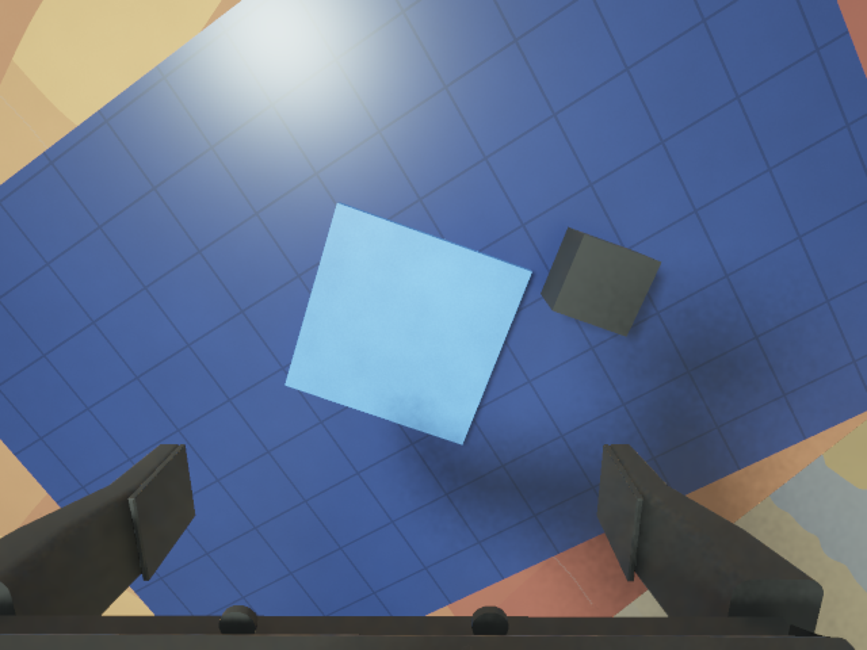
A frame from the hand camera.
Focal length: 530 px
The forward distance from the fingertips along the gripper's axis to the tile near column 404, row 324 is 11.2 centimetres.
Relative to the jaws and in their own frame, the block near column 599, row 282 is 7.0 centimetres to the right, 3.0 centimetres up and 8.5 centimetres forward.
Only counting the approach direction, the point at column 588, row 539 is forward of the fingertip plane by 11.4 centimetres.
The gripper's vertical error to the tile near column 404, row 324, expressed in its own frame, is 0.6 centimetres up.
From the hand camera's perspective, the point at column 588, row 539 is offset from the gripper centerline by 10.4 centimetres down.
